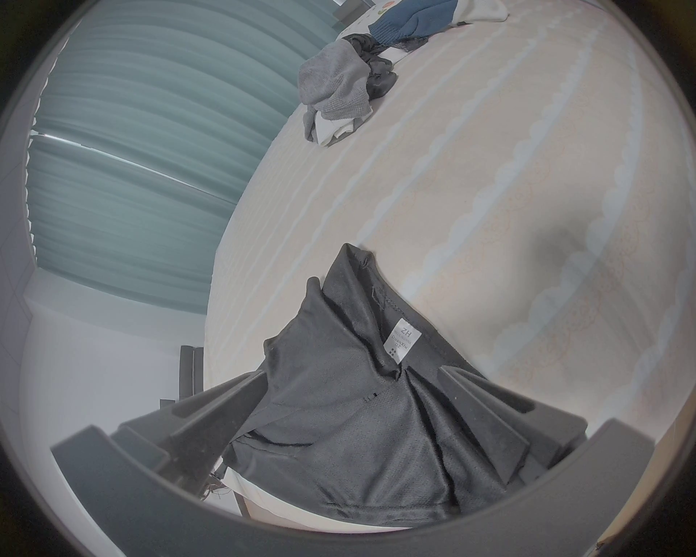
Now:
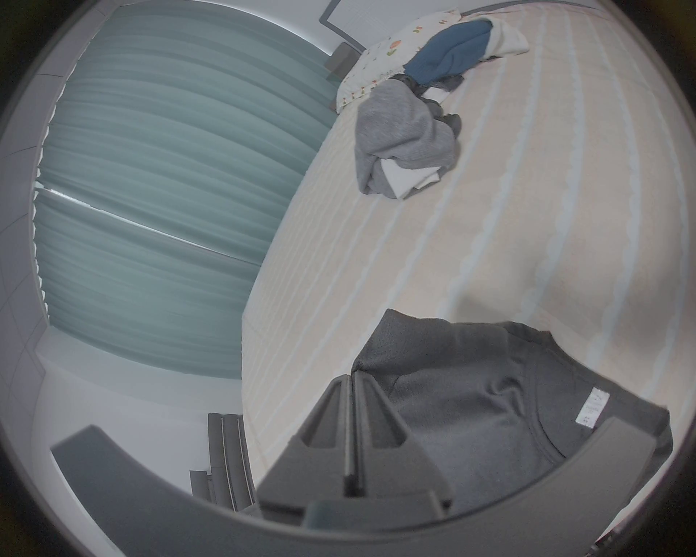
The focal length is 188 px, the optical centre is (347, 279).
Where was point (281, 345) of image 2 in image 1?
[234, 272]
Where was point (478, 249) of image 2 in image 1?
[349, 187]
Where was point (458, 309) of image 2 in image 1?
[322, 236]
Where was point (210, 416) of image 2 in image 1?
[183, 348]
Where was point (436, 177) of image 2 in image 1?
[351, 127]
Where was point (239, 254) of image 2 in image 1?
[220, 192]
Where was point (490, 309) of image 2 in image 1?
[338, 236]
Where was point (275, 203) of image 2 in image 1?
[260, 145]
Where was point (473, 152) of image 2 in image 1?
[387, 106]
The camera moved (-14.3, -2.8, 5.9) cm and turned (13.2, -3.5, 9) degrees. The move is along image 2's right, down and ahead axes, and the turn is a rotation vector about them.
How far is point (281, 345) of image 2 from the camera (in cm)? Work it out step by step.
Same point in image 1: (234, 272)
Lens distortion: too large to triangulate
Estimated depth ≈ 53.1 cm
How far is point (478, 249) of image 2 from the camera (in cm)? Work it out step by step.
Same point in image 1: (349, 187)
Lens distortion: too large to triangulate
Estimated depth ≈ 18.2 cm
